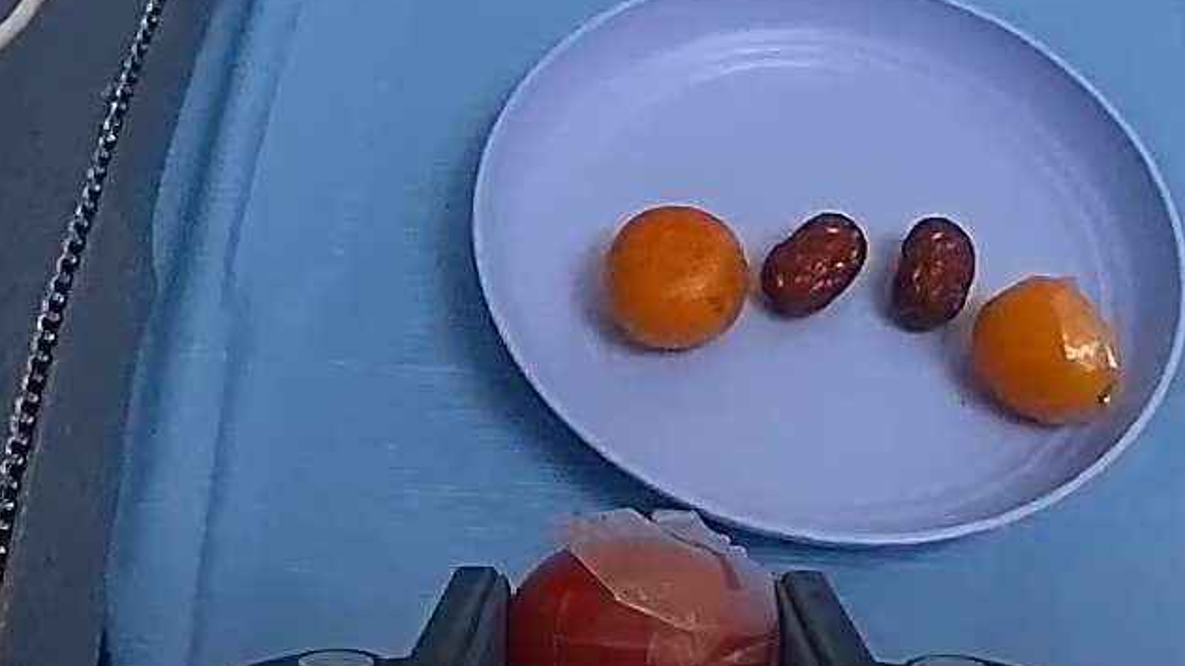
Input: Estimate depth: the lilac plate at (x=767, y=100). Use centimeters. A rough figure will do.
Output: 43 cm.
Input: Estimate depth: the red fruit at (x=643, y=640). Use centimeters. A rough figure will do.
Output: 13 cm.
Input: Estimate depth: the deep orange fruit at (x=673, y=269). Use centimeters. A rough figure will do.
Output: 36 cm.
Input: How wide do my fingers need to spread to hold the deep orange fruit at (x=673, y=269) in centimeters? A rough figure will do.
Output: 4 cm.
